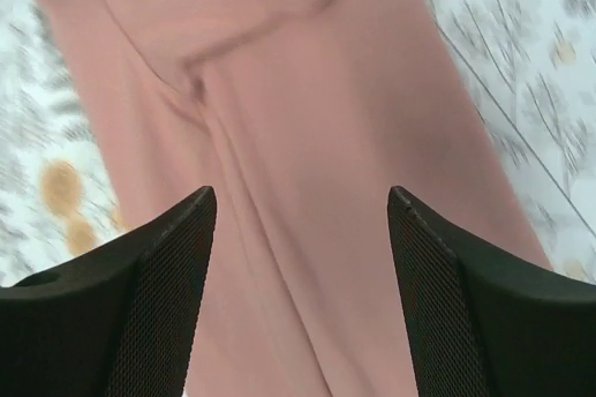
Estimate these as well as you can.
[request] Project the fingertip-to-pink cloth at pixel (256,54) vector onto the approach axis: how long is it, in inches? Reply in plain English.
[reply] The along-axis distance from the fingertips to the pink cloth works out to 5 in.
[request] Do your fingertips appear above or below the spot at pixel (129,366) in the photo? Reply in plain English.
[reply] In the photo, the fingertips are above the spot at pixel (129,366).
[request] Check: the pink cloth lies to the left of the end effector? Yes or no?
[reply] yes
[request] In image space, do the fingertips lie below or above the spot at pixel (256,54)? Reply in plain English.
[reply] In the picture, the fingertips are below the spot at pixel (256,54).
